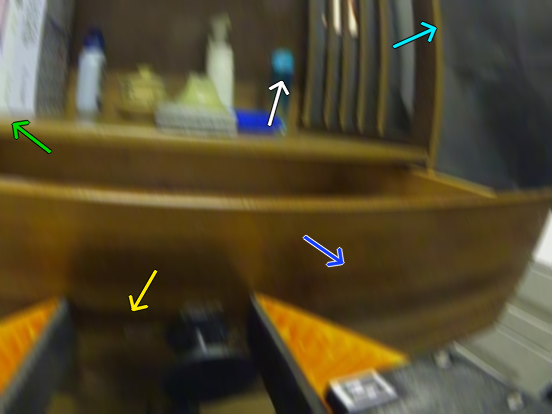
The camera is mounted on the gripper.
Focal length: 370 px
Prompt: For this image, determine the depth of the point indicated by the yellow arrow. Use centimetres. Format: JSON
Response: {"result_cm": 14.4}

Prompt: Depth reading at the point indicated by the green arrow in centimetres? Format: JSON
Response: {"result_cm": 23.0}

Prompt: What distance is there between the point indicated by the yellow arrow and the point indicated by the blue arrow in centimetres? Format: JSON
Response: {"result_cm": 9.4}

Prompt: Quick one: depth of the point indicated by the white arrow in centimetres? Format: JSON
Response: {"result_cm": 55.6}

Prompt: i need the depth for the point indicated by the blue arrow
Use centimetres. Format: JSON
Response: {"result_cm": 17.1}

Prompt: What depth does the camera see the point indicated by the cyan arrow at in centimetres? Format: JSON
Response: {"result_cm": 33.7}

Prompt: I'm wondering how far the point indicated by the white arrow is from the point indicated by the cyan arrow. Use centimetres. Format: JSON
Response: {"result_cm": 28.2}

